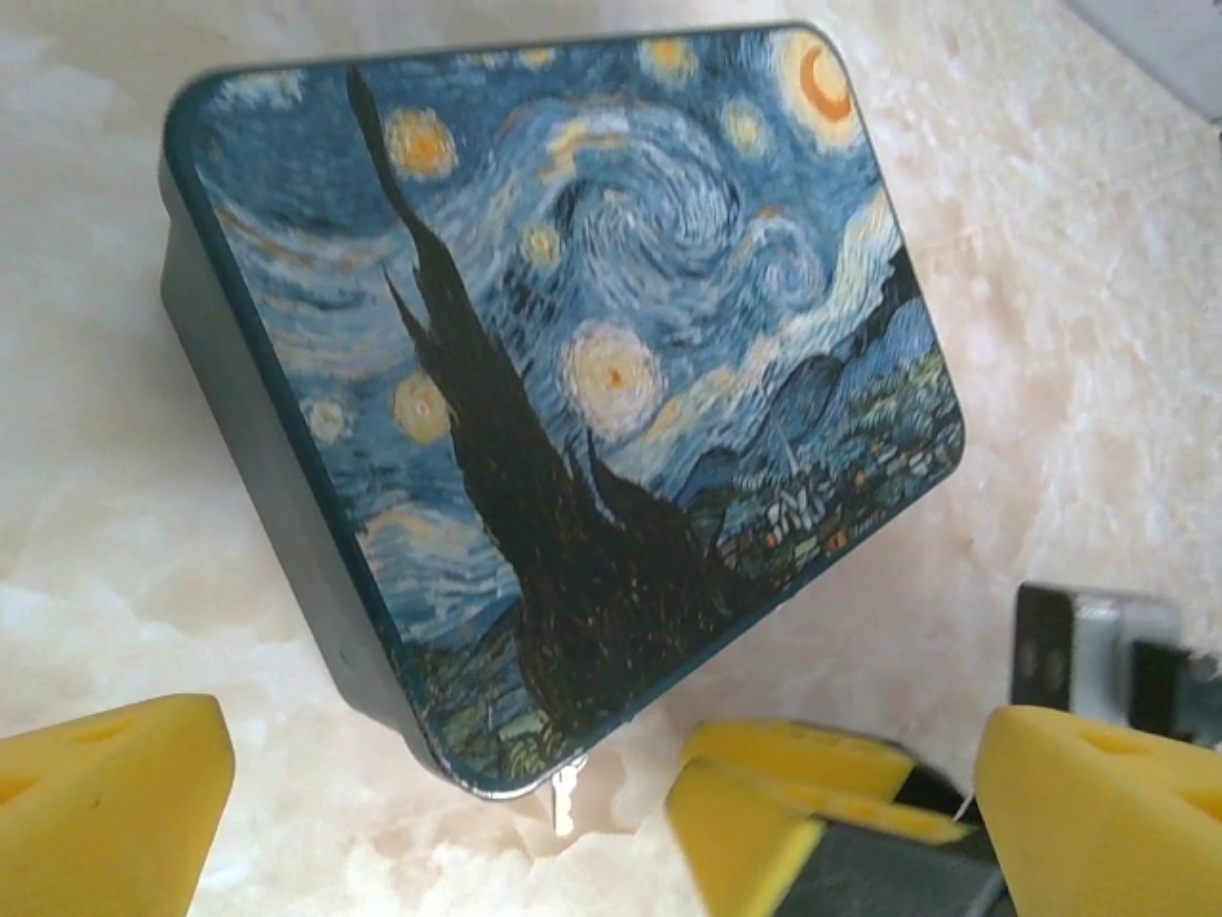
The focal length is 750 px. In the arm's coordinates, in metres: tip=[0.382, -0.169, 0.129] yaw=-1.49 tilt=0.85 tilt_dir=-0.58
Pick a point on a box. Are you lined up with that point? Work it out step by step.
Box: pixel (558, 335)
Spot straight below the gripper: (469, 704)
Offset right in the picture ≈ 0.014 m
Offset up in the picture ≈ 0.067 m
Picture right, in the arm's axes = (cos(yaw), sin(yaw)) = (cos(-1.49), sin(-1.49)) = (0.081, -0.997)
Picture up, in the arm's axes = (-sin(yaw), cos(yaw)) = (0.997, 0.081)
Move = offset right * picture right + offset up * picture up = 0.014 * (0.081, -0.997) + 0.067 * (0.997, 0.081) = (0.068, -0.009) m
New position = tip + move = (0.382, -0.169) + (0.068, -0.009) = (0.450, -0.178) m
Distance to move = sqrt(0.068^2 + (-0.009)^2) = 0.069 m
Lined up (within 0.02 m)? 0.069 >= 0.02, so no
